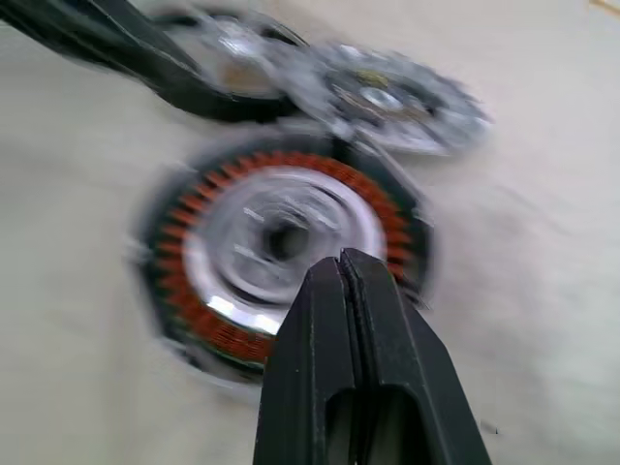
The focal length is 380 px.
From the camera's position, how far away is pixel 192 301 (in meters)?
0.11

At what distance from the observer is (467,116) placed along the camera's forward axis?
0.18 m

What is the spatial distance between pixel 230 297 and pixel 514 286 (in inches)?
3.98

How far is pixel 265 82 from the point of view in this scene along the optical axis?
0.16m

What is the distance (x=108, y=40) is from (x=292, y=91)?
2.65 inches

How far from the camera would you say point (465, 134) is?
171mm

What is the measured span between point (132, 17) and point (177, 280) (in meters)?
0.08

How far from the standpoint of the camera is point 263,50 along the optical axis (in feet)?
0.55

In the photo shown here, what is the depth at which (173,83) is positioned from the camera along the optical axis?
13.3 centimetres

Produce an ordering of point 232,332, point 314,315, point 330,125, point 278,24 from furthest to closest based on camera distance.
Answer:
point 278,24 > point 330,125 > point 232,332 > point 314,315

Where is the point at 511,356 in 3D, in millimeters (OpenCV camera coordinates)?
(67, 41, 123)

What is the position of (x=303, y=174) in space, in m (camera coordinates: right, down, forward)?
(0.000, -0.019, 0.131)

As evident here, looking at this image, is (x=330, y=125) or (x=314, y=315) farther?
(x=330, y=125)

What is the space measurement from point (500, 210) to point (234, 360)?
12.1 cm

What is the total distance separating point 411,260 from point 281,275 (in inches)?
1.62

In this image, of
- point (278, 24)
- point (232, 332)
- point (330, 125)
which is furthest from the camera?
point (278, 24)

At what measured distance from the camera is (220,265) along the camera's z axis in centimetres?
11.4

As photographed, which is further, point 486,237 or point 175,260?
point 486,237

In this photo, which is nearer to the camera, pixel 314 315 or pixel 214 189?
pixel 314 315

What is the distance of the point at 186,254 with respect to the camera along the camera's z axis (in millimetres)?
114

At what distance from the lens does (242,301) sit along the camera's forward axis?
0.363ft

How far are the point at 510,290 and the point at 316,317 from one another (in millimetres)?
100

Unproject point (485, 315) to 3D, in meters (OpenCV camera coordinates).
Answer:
(0.062, 0.029, 0.130)
